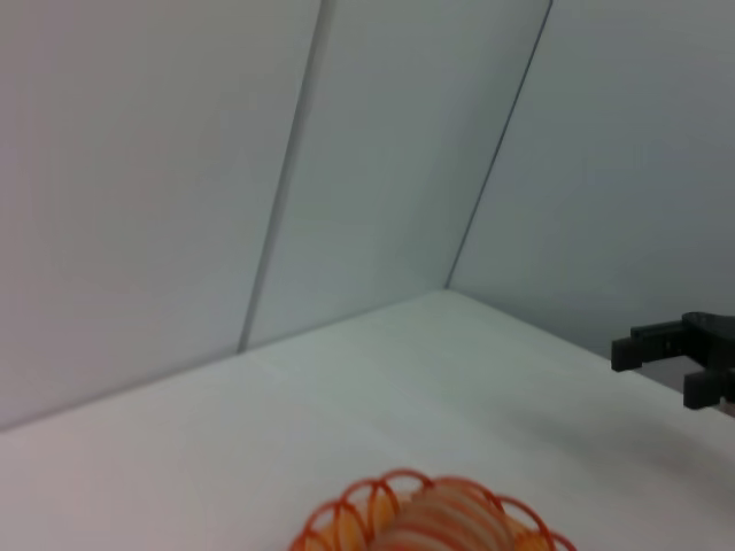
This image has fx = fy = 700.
Query: What's the range from the camera to point column 343, row 137 (cm)?
Result: 56.9 cm.
Query: How far does the camera sit from point column 685, row 457 (cm)?
Result: 63.5 cm.
Query: So how far away from us is point column 329, row 499 in this picture (cm)?
Result: 42.5 cm.
Query: What's the depth of point column 151, row 347 in this frame (cm)?
Result: 48.2 cm.
Query: From the camera, how far is point column 655, row 458 (cm)?
Result: 61.3 cm.
Query: the depth at point column 340, row 321 (cm)?
Result: 69.9 cm.
